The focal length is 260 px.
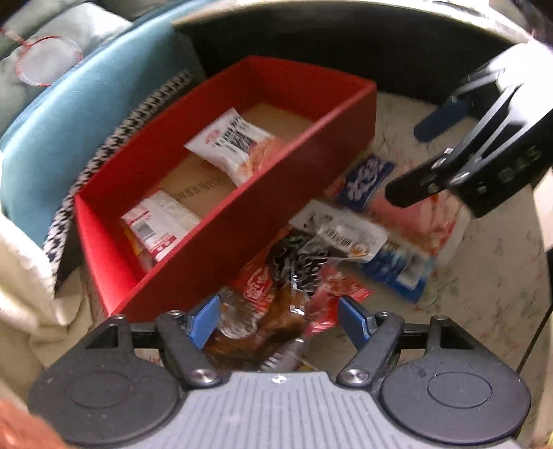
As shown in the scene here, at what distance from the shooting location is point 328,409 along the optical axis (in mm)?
49

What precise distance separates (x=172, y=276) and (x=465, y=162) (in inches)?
6.93

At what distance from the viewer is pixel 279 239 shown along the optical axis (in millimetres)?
206

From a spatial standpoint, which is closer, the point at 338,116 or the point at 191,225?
the point at 338,116

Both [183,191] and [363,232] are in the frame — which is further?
[183,191]

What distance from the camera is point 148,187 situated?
283 millimetres

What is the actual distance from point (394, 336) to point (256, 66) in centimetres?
33.3

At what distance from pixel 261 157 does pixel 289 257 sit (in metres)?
0.097

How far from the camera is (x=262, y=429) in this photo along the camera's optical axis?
0.141 ft

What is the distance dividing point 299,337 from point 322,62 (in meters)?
0.337

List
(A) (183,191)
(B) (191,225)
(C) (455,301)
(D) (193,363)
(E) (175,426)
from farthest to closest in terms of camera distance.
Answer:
(A) (183,191) → (B) (191,225) → (C) (455,301) → (D) (193,363) → (E) (175,426)

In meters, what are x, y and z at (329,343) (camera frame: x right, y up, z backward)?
(0.038, -0.075, -0.174)

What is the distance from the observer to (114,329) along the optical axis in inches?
3.10

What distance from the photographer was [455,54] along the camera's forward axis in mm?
191

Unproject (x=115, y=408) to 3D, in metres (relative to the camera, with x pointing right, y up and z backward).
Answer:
(-0.037, -0.039, -0.041)

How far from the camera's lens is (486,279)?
17.0 cm

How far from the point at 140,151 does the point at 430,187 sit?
0.933 feet

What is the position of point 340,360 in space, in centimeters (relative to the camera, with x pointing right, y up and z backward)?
(4.5, -8.7, -16.7)

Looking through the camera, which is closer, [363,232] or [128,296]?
[128,296]

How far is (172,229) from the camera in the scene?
227 mm

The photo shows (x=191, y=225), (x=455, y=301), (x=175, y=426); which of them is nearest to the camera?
(x=175, y=426)

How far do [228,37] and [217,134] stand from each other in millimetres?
185

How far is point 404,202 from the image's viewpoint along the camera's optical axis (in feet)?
0.452
